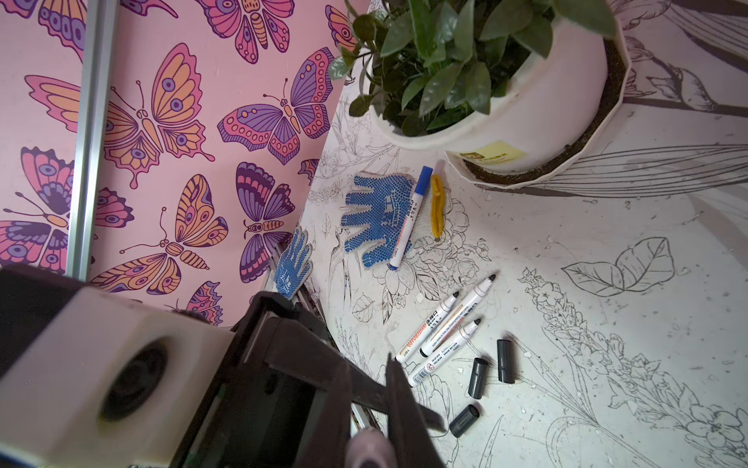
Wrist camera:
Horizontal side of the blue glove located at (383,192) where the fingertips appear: left
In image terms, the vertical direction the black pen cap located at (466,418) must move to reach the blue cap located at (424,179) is up.
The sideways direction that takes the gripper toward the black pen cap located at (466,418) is right.
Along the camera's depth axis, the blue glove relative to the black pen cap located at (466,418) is farther.
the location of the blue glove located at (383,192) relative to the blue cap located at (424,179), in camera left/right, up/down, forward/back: 4.9 cm to the left, 0.6 cm down and 7.3 cm forward
